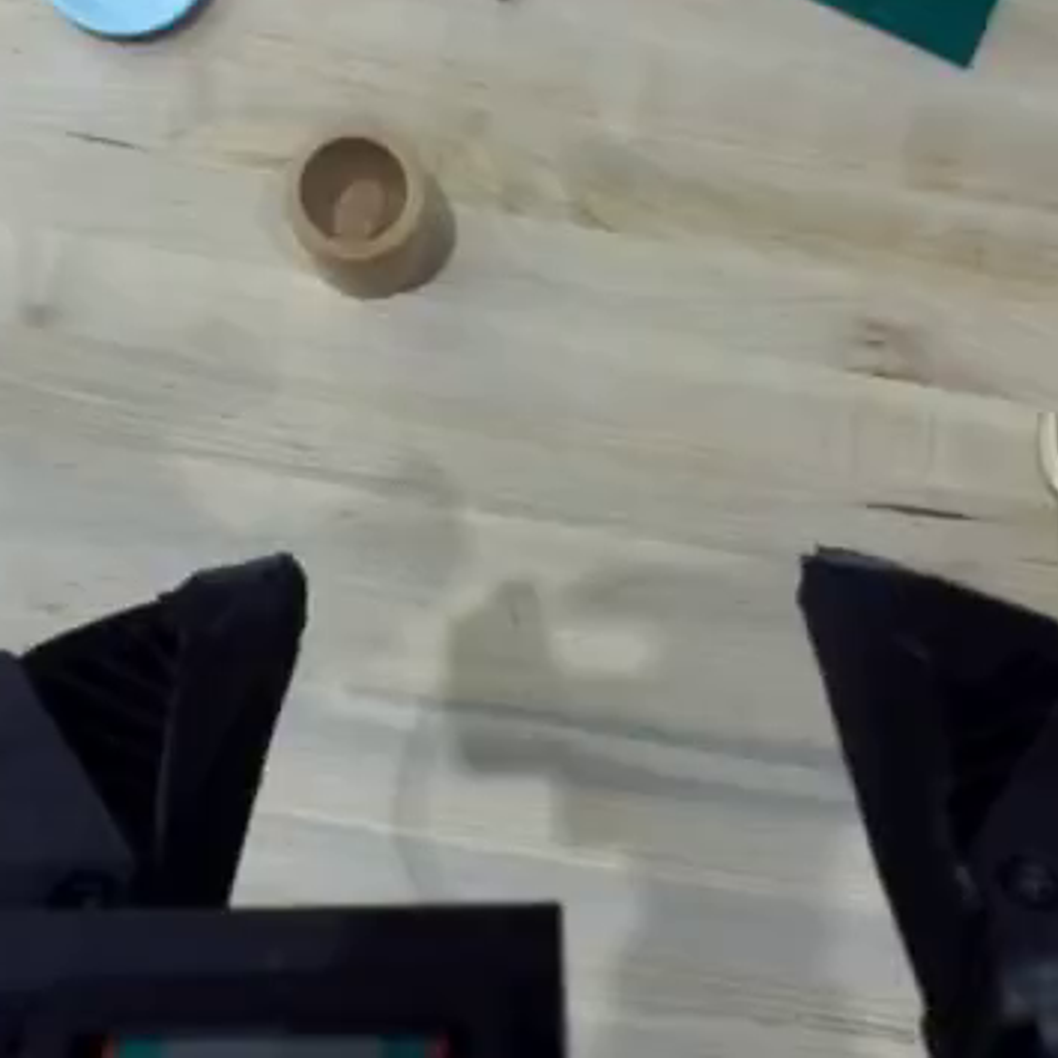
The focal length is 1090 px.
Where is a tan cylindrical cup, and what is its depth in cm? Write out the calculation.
Pixel: (369, 210)
Endpoints: (321, 141), (417, 285)
Size in pixels = sqrt((417 - 321)**2 + (285 - 141)**2) = 173 px
True size ~ 7.1 cm
Depth = focal length * true size / size in pixels = 1090 * 7.1 / 173 = 44.7 cm
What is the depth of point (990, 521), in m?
0.495
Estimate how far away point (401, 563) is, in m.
0.482
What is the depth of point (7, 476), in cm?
47.9
